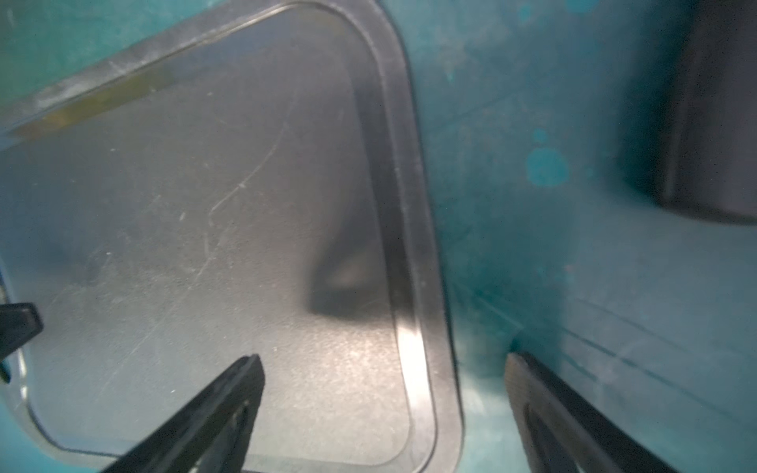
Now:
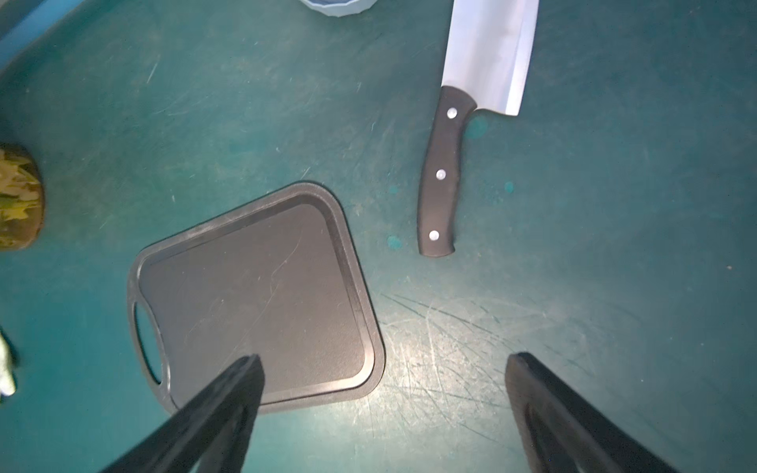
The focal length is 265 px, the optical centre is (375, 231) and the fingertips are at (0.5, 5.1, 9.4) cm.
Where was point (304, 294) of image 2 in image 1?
[280, 267]
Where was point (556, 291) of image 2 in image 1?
out of view
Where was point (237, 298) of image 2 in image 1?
[138, 254]
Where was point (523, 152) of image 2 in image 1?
out of view
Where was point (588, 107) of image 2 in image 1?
out of view
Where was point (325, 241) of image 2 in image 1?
[348, 141]
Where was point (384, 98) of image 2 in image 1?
out of view
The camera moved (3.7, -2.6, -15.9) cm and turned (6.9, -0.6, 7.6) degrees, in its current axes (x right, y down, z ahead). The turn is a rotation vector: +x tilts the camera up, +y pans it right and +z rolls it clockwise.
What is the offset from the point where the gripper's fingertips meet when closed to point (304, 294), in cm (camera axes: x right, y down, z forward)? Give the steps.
In image 1: (280, 267)
Lens distortion: small, but non-square pixels can throw off triangulation
Depth by eye ≈ 27.0 cm
Right of the camera ≈ -7.3 cm
Down from the camera ≈ 5.9 cm
From the fingertips = (right, down, depth) − fingertips = (-7.3, 5.9, 27.0) − (0.5, 5.1, 9.4) = (-7.8, 0.8, 17.6) cm
Would the fingertips close on that exact spot? no
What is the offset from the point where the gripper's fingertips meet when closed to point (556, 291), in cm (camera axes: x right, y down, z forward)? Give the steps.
In image 1: out of view, so can't triangulate
Depth by eye ≈ 21.5 cm
Right of the camera ≈ 14.7 cm
Down from the camera ≈ 4.5 cm
From the fingertips = (right, down, depth) − fingertips = (14.7, 4.5, 21.5) − (0.5, 5.1, 9.4) = (14.2, -0.6, 12.1) cm
Would the fingertips close on that exact spot? no
